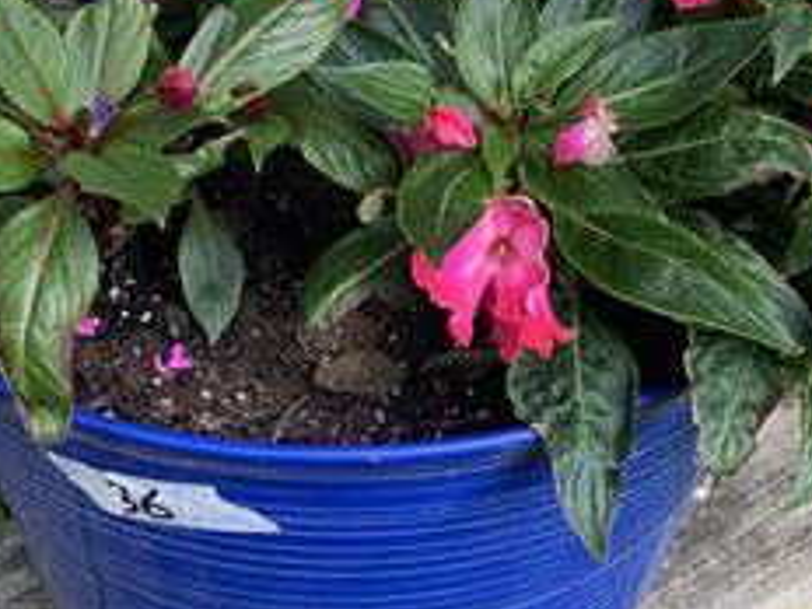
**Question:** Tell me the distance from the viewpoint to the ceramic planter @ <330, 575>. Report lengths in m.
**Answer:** About 1.136 metres.

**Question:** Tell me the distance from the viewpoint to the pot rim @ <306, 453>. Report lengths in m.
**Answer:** About 1.063 metres.

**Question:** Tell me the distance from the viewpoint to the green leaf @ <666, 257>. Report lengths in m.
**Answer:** About 1.047 metres.

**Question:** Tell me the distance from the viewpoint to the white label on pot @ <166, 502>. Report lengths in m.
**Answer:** About 1.107 metres.

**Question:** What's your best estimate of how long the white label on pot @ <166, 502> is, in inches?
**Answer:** Maybe 3.6 inches.

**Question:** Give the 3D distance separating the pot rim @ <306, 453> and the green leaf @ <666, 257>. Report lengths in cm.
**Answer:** Approximately 15.1 centimetres.

